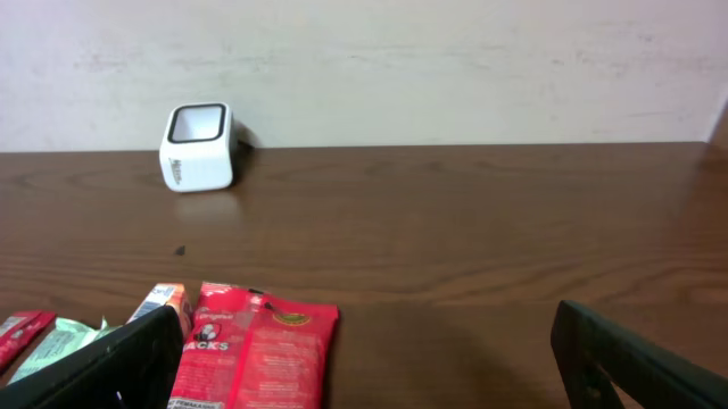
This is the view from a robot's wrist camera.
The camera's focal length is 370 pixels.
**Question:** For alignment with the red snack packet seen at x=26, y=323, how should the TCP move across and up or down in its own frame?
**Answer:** left 27.3 cm, down 14.2 cm

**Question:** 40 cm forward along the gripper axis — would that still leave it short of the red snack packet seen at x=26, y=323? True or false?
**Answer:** false

